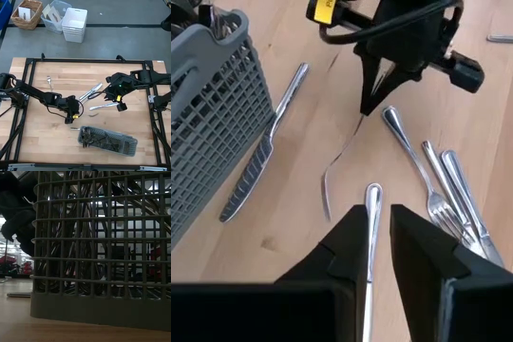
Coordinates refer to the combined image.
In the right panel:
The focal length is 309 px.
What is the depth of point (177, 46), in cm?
18.0
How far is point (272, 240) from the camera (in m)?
0.345
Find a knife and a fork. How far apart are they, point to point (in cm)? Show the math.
Knife: pixel (266, 142), depth ≈ 37.3 cm
Fork: pixel (325, 189), depth ≈ 36.5 cm
Offset across the image ≈ 9.1 cm
Depth offset = 37.3 - 36.5 = 0.8 cm
Distance = sqrt(offset across the image^2 + depth offset^2) = sqrt(9.1^2 + 0.8^2) = 9.1 cm
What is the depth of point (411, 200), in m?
0.369
